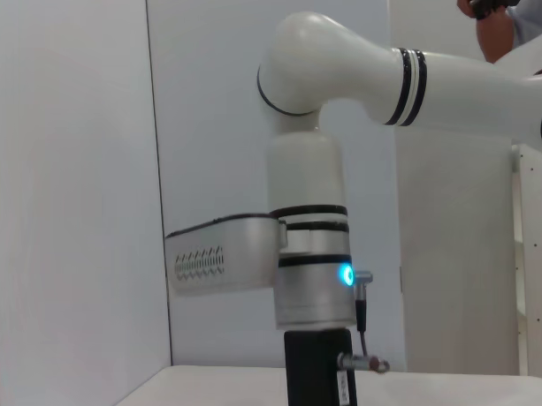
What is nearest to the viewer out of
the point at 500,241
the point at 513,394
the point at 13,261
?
the point at 13,261

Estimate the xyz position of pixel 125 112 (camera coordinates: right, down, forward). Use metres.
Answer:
(-0.221, -0.138, 0.822)

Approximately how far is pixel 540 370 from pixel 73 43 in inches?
67.01

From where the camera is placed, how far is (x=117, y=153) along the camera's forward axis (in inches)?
31.07

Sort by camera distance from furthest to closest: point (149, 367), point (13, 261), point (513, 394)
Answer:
point (149, 367) → point (513, 394) → point (13, 261)

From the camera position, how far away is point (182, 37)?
90.5 cm

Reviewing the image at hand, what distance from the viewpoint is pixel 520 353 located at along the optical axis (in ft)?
6.001

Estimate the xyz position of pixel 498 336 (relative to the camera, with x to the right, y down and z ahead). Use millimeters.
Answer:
(772, 456, 1855)

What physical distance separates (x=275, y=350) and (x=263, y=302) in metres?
0.083

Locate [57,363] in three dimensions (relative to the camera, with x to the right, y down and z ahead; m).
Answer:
(-0.252, 0.189, 0.637)

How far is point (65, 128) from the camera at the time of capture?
26.53 inches

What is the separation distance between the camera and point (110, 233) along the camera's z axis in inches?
29.98

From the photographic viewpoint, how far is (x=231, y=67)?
0.897 m

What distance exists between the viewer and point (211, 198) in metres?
0.909

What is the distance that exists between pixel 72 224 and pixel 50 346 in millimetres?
148

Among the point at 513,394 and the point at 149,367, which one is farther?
the point at 149,367

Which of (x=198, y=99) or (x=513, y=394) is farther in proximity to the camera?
(x=198, y=99)

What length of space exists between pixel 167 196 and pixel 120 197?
13.3 centimetres

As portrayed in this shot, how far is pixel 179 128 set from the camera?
91.2 cm

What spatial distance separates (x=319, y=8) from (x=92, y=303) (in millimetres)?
572

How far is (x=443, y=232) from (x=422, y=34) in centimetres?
67.6

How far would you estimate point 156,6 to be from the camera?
90.8cm

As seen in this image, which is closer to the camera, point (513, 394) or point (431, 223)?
point (513, 394)
